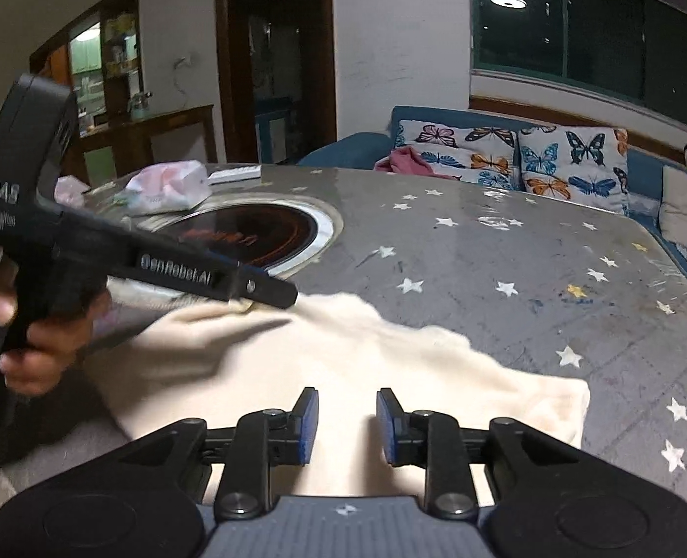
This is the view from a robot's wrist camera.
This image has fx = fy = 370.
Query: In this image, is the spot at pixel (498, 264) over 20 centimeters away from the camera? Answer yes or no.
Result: yes
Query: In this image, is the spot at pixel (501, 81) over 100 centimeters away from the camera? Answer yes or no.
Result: yes
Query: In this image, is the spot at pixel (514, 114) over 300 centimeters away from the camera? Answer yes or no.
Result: no
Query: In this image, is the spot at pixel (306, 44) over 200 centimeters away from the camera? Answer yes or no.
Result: yes
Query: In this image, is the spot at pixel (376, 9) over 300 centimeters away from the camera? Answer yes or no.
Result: no
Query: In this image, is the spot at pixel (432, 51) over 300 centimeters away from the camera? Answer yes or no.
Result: no
